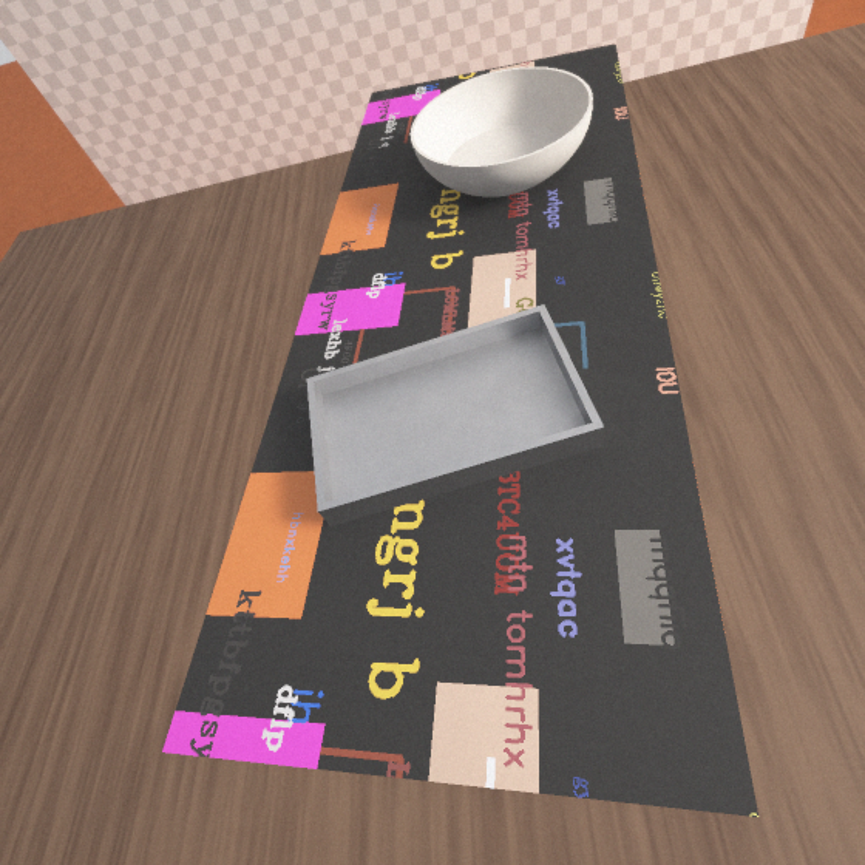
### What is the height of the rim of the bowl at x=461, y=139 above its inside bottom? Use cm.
3.4 cm.

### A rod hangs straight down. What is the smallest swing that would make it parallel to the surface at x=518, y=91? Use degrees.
23 degrees.

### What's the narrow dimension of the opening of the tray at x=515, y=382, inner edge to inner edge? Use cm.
8.2 cm.

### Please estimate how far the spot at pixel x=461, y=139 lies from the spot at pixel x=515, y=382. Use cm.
25.4 cm.

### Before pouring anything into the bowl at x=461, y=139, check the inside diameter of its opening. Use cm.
12.6 cm.

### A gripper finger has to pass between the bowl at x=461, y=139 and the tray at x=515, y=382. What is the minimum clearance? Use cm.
11.1 cm.

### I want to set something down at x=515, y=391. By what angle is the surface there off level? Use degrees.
0 degrees.

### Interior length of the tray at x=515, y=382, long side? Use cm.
13.6 cm.

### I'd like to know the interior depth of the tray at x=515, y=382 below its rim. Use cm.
1.3 cm.

